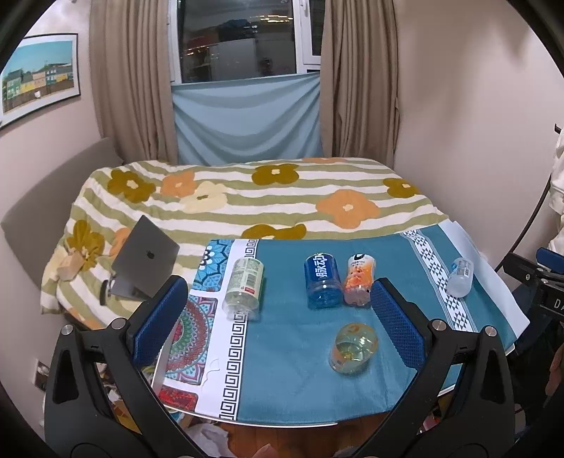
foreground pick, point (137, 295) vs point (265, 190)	point (137, 295)
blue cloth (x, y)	(289, 366)
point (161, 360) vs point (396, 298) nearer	point (396, 298)
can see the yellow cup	yes
